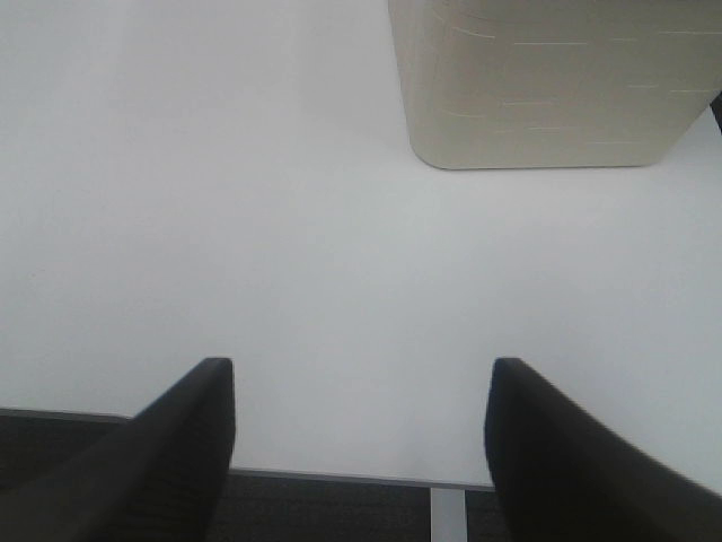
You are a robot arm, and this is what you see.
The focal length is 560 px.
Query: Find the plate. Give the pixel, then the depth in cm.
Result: I can't find the plate in this picture.
